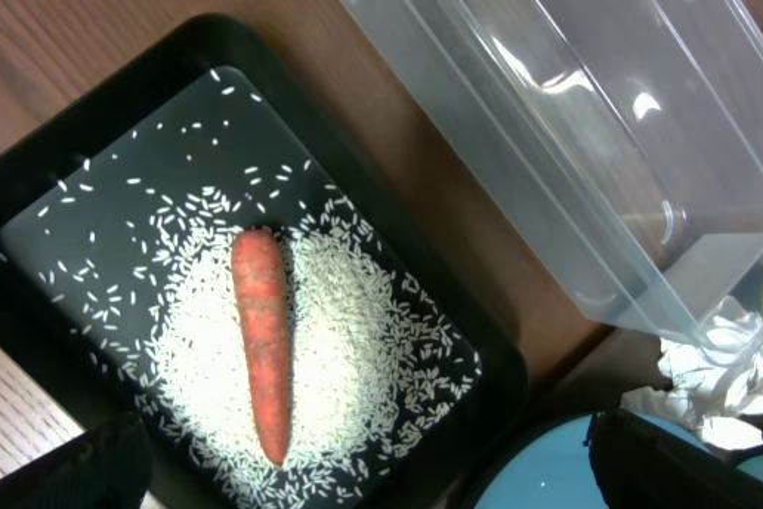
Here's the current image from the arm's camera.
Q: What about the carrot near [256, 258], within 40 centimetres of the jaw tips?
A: yes
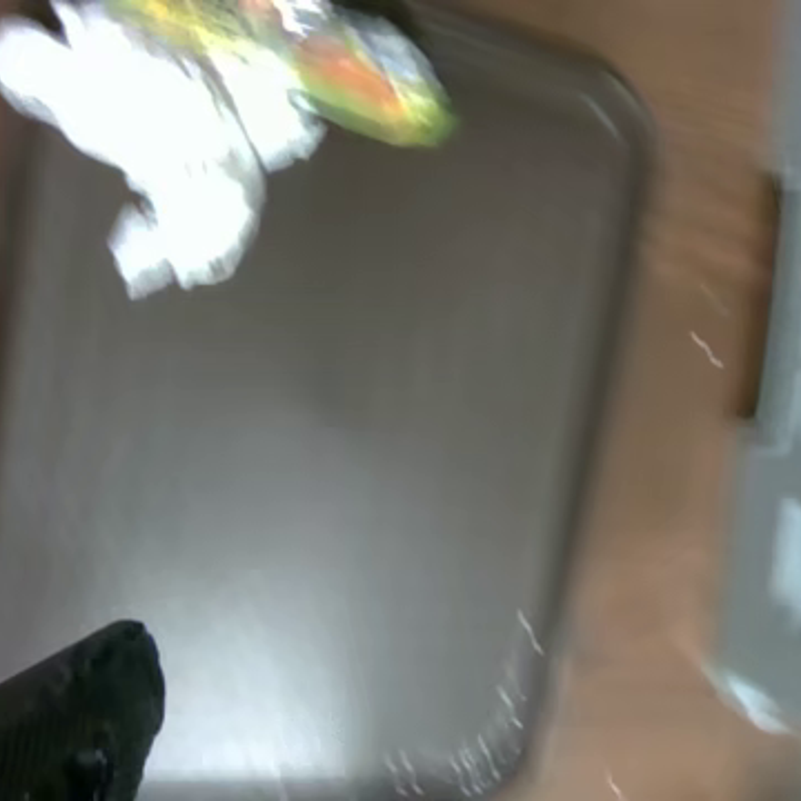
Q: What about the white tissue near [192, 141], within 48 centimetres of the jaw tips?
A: yes
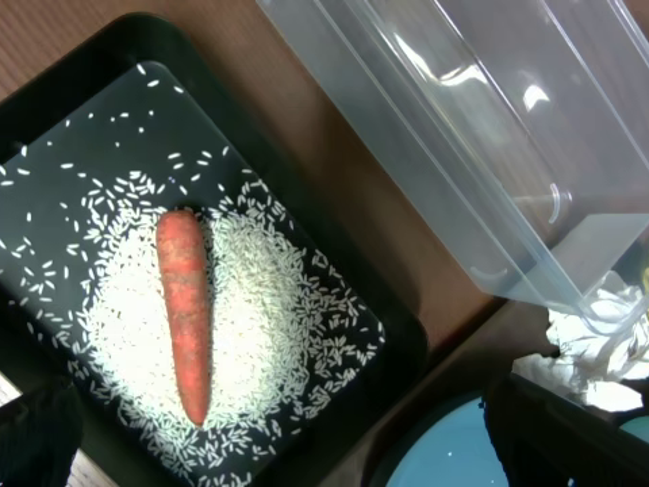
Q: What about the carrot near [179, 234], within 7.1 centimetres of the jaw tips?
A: no
